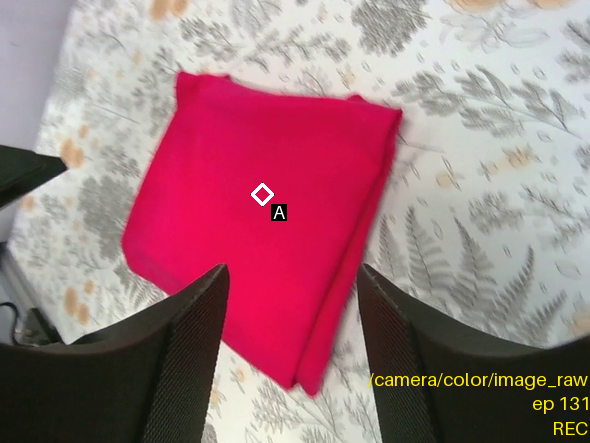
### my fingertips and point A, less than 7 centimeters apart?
no

